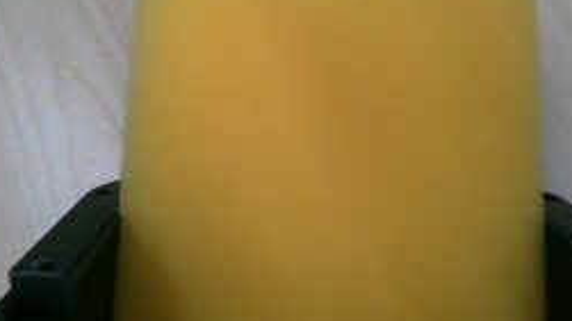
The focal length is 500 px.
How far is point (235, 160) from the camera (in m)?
0.078
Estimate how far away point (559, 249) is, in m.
0.076
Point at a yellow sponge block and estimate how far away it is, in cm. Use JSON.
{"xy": [331, 308], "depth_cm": 7.6}
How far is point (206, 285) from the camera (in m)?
0.077
